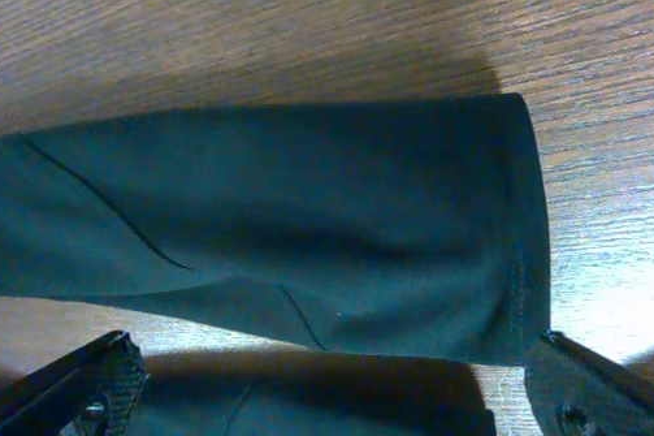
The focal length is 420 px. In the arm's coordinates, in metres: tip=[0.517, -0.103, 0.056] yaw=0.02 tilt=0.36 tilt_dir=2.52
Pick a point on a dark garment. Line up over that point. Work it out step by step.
Dark garment: pixel (323, 227)
Going straight down, the gripper lands at: (375, 273)
Error right in the image: about -0.020 m
Error up in the image: about 0.013 m
Image right, in the arm's axes = (cos(yaw), sin(yaw)) = (cos(0.02), sin(0.02)) = (1.000, 0.020)
Image up, in the arm's axes = (-sin(yaw), cos(yaw)) = (-0.020, 1.000)
Move = error right * image right + error up * image up = -0.020 * (1.000, 0.020) + 0.013 * (-0.020, 1.000) = (-0.020, 0.013) m
New position = tip + move = (0.517, -0.103) + (-0.020, 0.013) = (0.497, -0.090) m
Length of the move = sqrt((-0.020)^2 + 0.013^2) = 0.024 m
Already lined up (within 0.02 m)? 0.024 >= 0.02, so no
